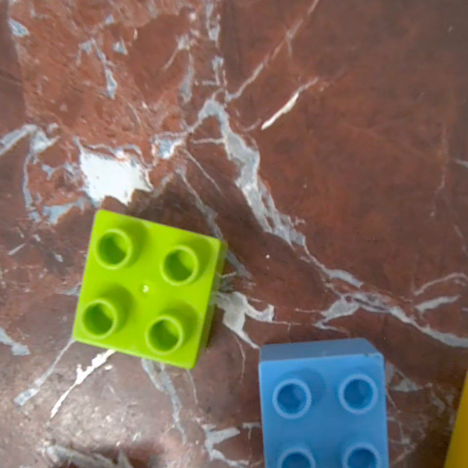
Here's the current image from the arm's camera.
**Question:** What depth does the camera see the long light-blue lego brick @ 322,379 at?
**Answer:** 4.0in.

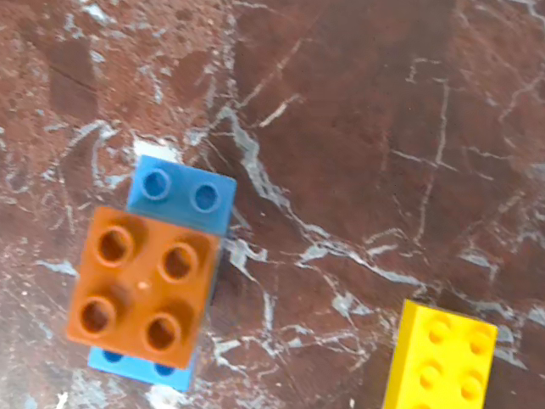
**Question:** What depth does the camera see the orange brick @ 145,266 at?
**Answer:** 5.6in.

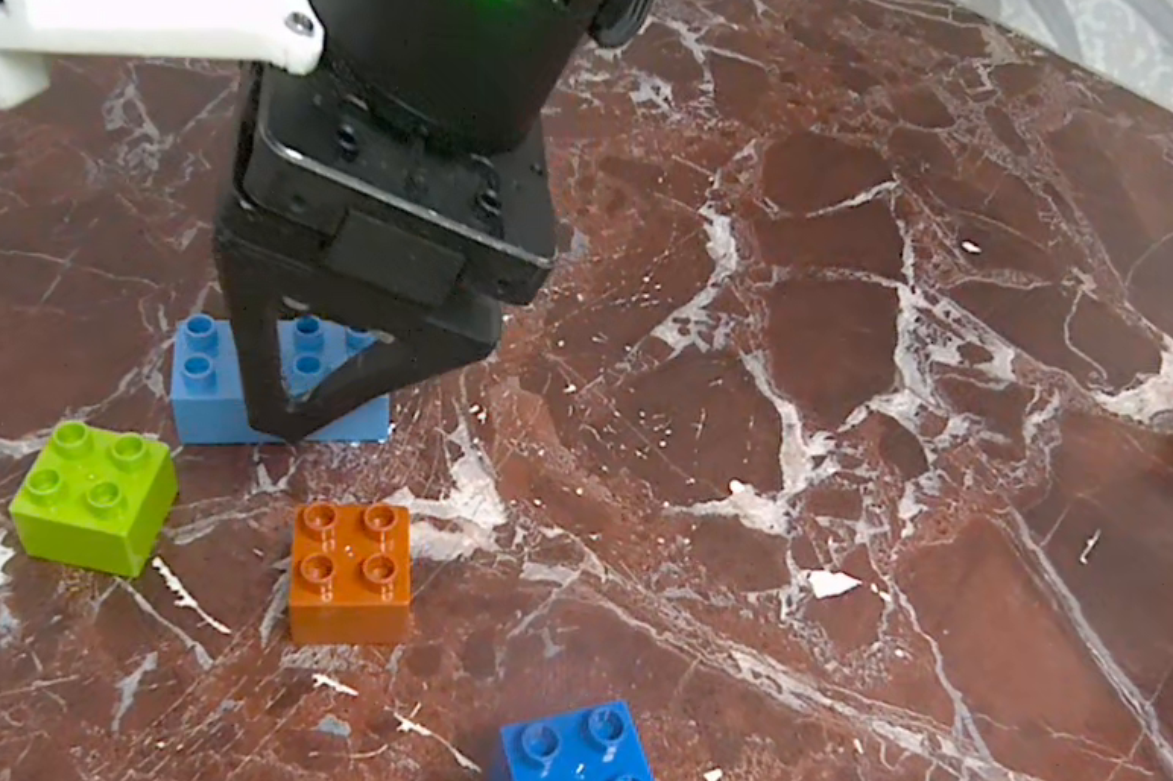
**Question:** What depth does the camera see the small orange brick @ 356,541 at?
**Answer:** 11.1in.

